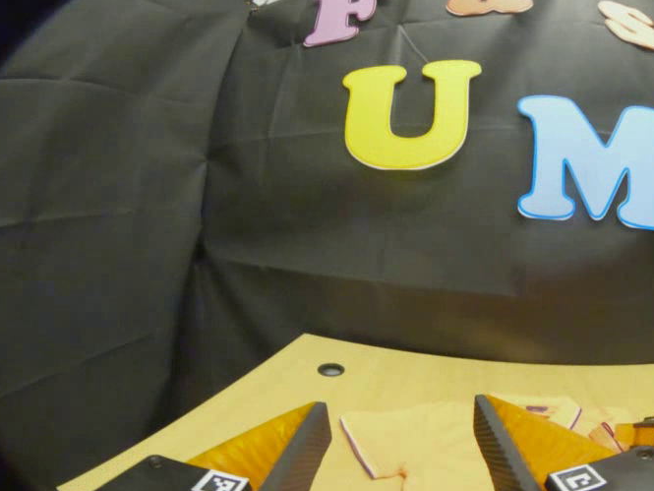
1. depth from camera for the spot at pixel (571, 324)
Approximately 49.8cm
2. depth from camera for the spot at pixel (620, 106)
Approximately 40.2cm
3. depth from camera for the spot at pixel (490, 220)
Approximately 58.6cm
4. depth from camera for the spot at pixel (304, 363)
Approximately 64.7cm
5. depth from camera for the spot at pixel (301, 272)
Approximately 82.4cm
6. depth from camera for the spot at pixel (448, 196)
Approximately 62.9cm
